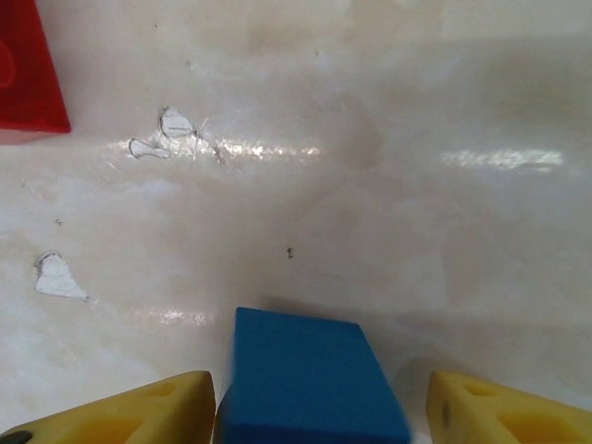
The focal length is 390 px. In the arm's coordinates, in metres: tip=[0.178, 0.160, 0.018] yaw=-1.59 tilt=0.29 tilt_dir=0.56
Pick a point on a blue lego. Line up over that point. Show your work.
Blue lego: at (310, 405)
Where the gripper would land: (321, 391)
Gap right in the picture: about 0.001 m
Gap up in the picture: about 0.010 m (measured in the arm's xy plane; from this camera angle, the point appears below the landing spot)
Picture right, in the arm's axes = (cos(yaw), sin(yaw)) = (cos(-1.59), sin(-1.59)) = (-0.019, -1.000)
Picture up, in the arm's axes = (-sin(yaw), cos(yaw)) = (1.000, -0.019)
Move = gap right * picture right + gap up * picture up = 0.001 * (-0.019, -1.000) + 0.010 * (1.000, -0.019) = (0.010, -0.001) m
Goal = tip + move = (0.178, 0.160) + (0.010, -0.001) = (0.188, 0.159) m
Length of the move = sqrt(0.010^2 + (-0.001)^2) = 0.010 m
Lined up to begin with (within 0.02 m)? 0.010 < 0.02, so yes
